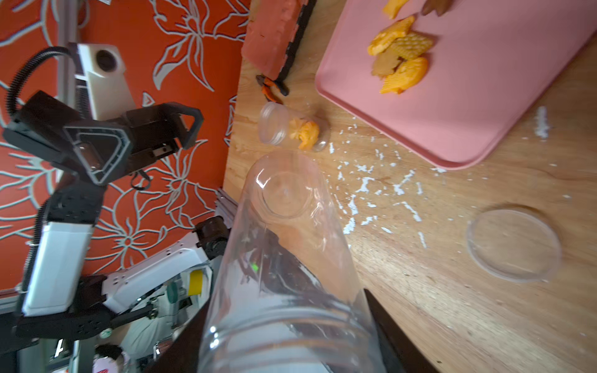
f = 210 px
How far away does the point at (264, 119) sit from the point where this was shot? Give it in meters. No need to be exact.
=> Roughly 0.36 meters from the viewpoint.
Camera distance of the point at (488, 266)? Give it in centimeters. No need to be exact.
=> Estimated at 22 centimeters.
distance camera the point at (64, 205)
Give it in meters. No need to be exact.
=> Somewhere near 0.32 meters.
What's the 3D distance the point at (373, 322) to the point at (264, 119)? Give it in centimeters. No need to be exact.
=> It's about 33 centimeters.
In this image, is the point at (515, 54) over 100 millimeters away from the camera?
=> yes
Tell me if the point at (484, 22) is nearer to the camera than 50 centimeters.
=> yes
